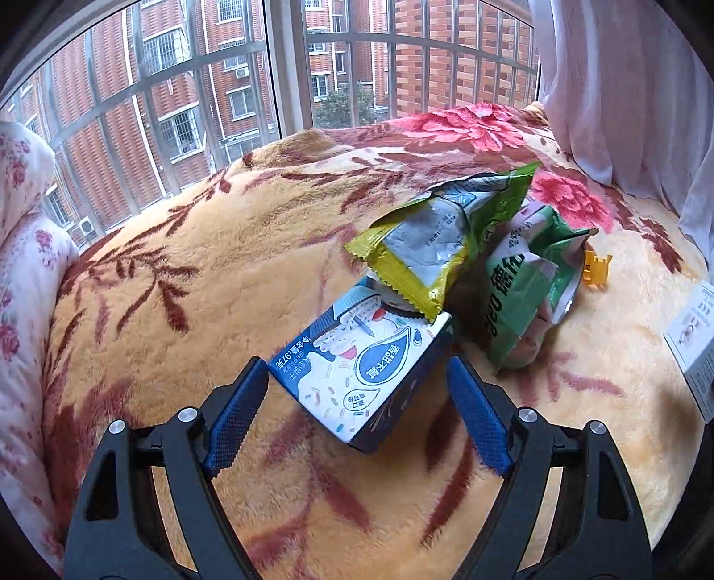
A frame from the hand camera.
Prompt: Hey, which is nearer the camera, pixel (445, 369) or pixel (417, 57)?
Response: pixel (445, 369)

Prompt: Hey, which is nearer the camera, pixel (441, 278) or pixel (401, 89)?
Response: pixel (441, 278)

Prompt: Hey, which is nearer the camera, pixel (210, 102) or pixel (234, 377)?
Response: pixel (234, 377)

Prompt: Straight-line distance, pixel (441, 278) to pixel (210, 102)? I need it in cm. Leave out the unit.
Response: 55.1

